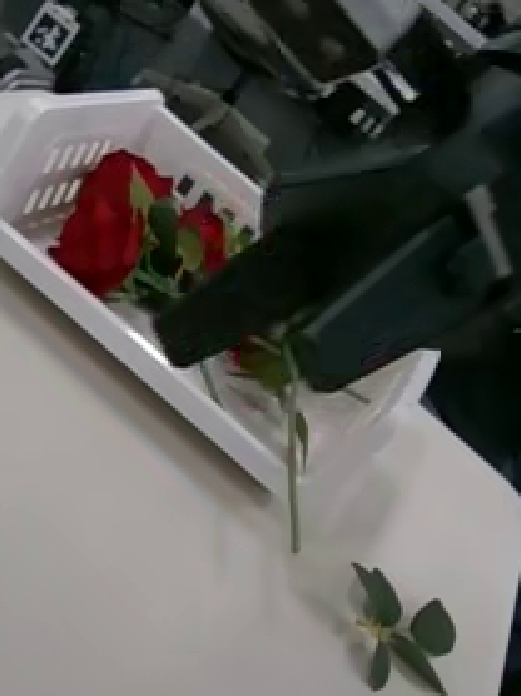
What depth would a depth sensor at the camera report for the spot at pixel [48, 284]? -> 744 millimetres
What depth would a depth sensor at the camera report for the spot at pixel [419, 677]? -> 704 millimetres
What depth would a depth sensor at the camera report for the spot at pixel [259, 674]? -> 592 millimetres
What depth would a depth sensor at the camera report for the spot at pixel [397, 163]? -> 320 millimetres
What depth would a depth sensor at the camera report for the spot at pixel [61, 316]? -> 778 millimetres
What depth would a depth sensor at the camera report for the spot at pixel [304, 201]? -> 352 millimetres
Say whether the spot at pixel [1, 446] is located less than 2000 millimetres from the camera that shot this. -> Yes
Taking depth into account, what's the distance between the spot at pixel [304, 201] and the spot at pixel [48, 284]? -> 429 millimetres
